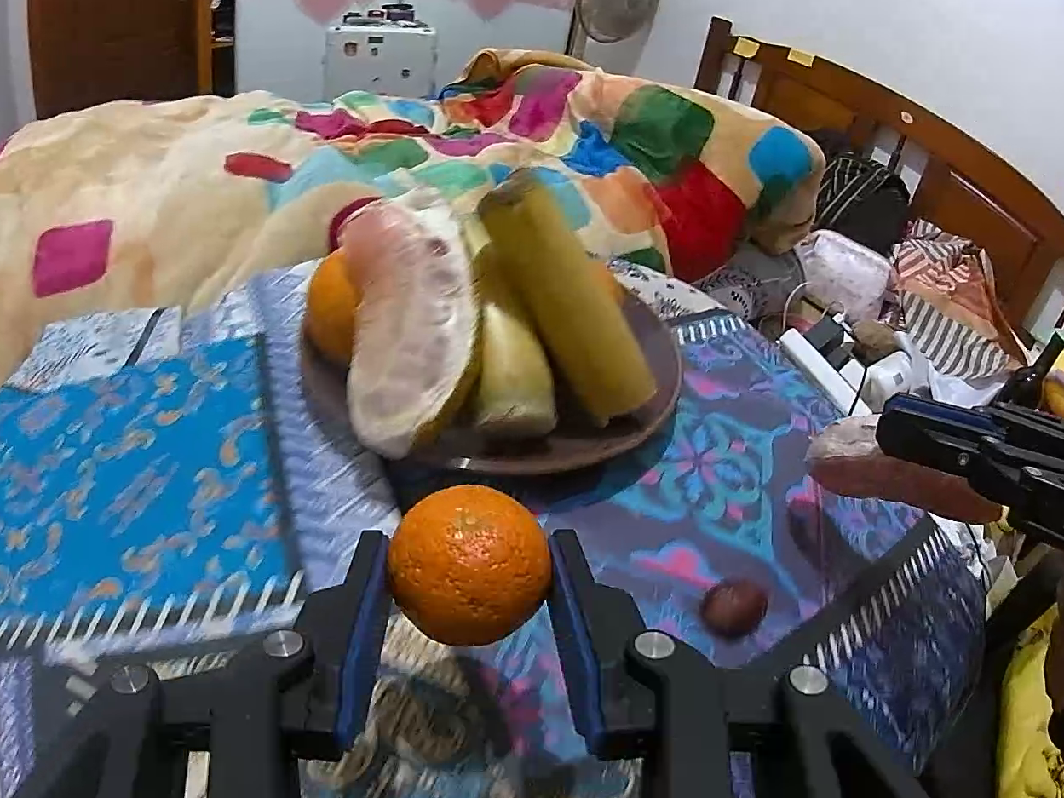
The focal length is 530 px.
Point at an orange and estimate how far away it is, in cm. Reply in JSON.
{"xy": [467, 554], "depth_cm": 10.2}
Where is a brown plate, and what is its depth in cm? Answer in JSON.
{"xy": [576, 445], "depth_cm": 21.6}
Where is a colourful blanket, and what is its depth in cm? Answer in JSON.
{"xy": [121, 203], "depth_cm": 42.1}
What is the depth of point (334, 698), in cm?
6.8
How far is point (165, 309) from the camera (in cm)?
37.0
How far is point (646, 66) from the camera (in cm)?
157.7
